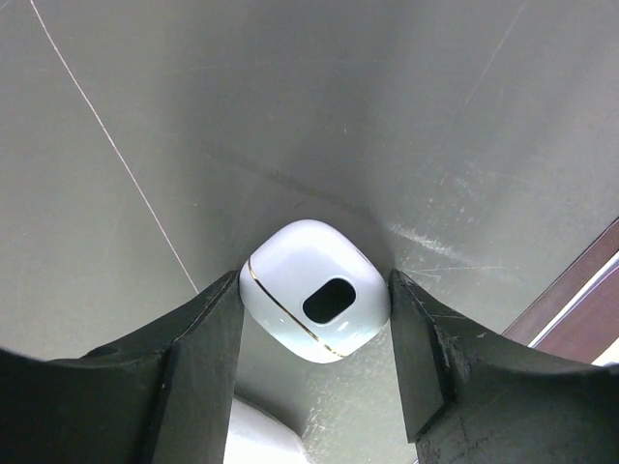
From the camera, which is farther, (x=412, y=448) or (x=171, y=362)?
(x=412, y=448)

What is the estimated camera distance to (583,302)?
0.512 feet

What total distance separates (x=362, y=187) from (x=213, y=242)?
0.198 ft

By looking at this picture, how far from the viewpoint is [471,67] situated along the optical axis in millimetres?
122

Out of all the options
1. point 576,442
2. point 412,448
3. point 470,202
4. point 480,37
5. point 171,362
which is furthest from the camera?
point 412,448

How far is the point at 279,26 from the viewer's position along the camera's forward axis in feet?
0.385

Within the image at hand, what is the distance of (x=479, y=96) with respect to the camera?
126 millimetres

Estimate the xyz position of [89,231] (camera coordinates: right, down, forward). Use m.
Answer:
(-0.086, 0.000, 0.143)

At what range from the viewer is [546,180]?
13.7cm

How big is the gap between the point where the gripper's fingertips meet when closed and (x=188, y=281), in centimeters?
5.2

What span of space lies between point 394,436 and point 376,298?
3.89 inches

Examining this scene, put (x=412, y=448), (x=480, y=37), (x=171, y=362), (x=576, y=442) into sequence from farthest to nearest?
1. (x=412, y=448)
2. (x=480, y=37)
3. (x=171, y=362)
4. (x=576, y=442)

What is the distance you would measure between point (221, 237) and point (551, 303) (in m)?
0.138

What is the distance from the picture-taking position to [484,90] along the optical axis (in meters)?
0.125

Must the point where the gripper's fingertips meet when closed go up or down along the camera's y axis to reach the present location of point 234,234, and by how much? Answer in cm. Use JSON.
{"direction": "up", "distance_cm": 1.8}

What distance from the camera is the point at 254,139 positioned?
0.131 meters

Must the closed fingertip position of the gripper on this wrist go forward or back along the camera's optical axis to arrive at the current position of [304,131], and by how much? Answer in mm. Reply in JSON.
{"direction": "back", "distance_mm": 19}

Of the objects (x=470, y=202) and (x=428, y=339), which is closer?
(x=428, y=339)

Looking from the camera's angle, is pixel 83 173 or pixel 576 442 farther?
pixel 83 173

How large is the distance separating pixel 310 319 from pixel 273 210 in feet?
0.139

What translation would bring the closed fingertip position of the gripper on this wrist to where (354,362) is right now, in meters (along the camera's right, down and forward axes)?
(0.017, 0.039, 0.019)

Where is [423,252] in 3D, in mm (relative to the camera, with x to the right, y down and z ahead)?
(42, 8, 148)

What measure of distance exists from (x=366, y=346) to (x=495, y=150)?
0.311 ft

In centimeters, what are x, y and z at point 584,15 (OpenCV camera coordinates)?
(8.4, -6.8, 11.7)

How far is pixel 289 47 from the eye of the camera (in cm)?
12.0

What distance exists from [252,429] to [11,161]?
0.458 feet

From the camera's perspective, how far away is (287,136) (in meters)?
0.130
